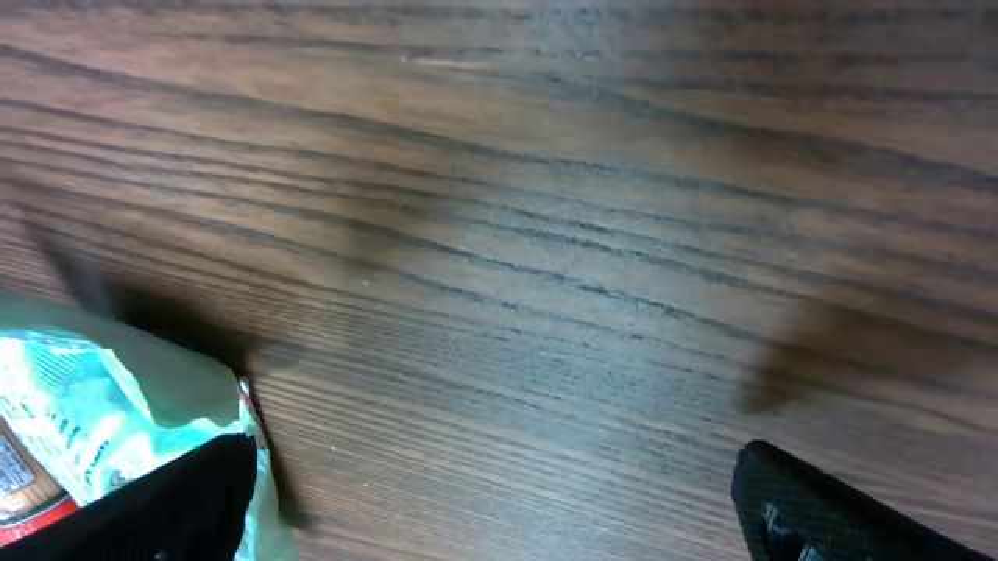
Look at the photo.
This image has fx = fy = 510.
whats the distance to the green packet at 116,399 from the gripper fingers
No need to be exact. Roughly 0.09 meters.
